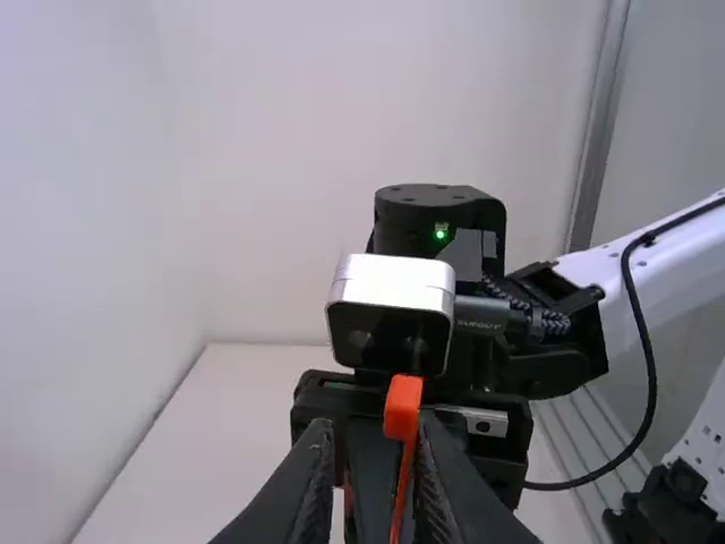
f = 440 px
[request] Report the depth value at pixel (383, 214).
A: 35.9 centimeters B: 24.0 centimeters C: 16.0 centimeters D: 53.7 centimeters
[reply] B
[request] does the camera sit more than 10 centimeters from the orange-red block at (402, 414)
A: Yes B: No
[reply] B
[request] Verify: pixel (548, 58) has smaller depth from the camera than pixel (59, 281).
A: No B: Yes
[reply] A
[request] Pixel (346, 249) or pixel (69, 339), farther from camera?
A: pixel (69, 339) B: pixel (346, 249)
[reply] B
